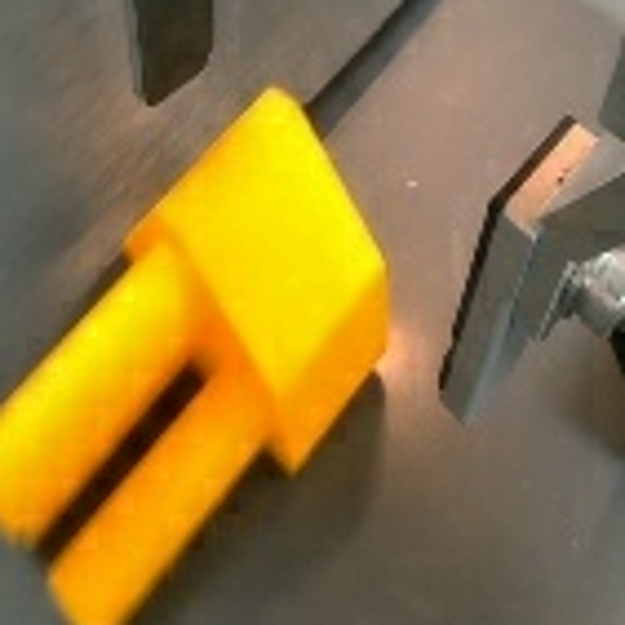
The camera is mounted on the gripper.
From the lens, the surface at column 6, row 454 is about 14.4 cm away.
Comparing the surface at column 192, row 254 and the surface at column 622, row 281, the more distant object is the surface at column 192, row 254.
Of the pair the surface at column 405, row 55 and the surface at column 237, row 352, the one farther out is the surface at column 405, row 55.
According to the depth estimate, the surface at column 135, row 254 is 17.4 cm from the camera.
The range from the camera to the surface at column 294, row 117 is 17.0 cm.
